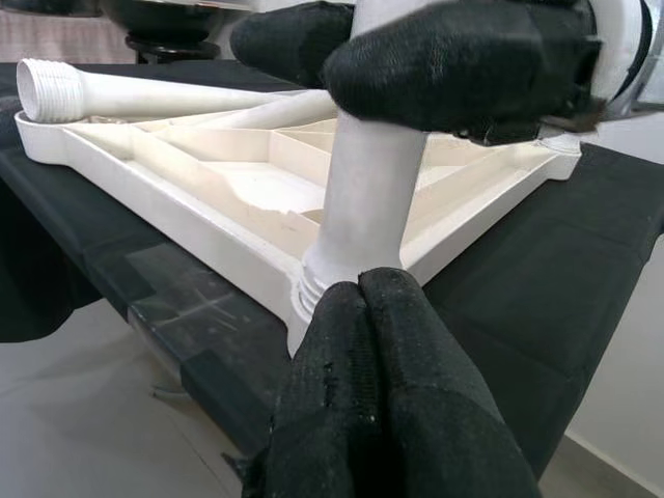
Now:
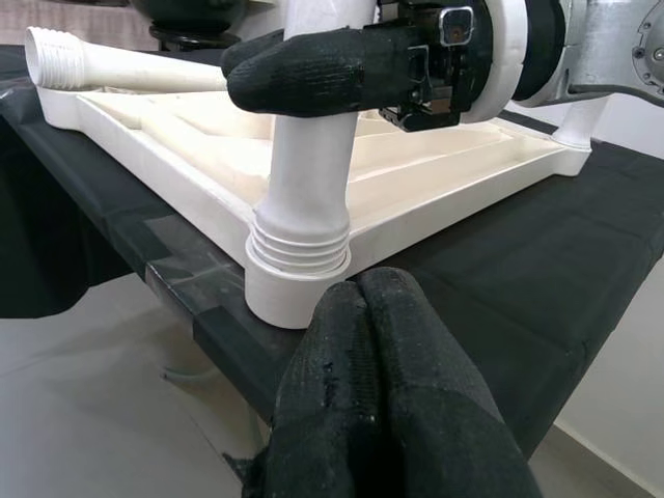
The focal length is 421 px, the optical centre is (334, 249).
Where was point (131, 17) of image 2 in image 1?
[106, 27]
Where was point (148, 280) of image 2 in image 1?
[131, 322]
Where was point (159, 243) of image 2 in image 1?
[141, 280]
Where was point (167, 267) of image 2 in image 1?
[151, 307]
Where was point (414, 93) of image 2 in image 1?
moved
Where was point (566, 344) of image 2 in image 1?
[566, 369]
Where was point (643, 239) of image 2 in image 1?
[634, 247]
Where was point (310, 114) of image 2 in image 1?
moved
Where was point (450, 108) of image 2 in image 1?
moved
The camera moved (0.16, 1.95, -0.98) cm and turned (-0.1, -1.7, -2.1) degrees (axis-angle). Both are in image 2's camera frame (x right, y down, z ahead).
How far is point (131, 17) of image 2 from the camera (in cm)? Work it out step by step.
Match in image 1: (106, 27)
Lens distortion: small
Corrected for the turn = (106, 27) rotated by (0.1, 1.7, 2.1) degrees = (130, 22)
Disparity in y = 22 − 17 = 5 px, too small to triangulate
Depth ≈ 111.1 cm
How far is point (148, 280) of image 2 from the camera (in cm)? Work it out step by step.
Match in image 1: (131, 322)
Lens distortion: small
Corrected for the turn = (131, 322) rotated by (0.1, 1.7, 2.1) degrees = (144, 313)
Disparity in y = 313 − 280 = 33 px
Pixels from centre = 313 − 249 = 64 px
Depth = (focal length × move down − pixels from centre × move ahead) / disparity = (421 × 1.95 − 64 × (-0.98)) / 33 = (820.95 − (-62.72)) / 33 = 883.67 / 33 = 26.8 cm
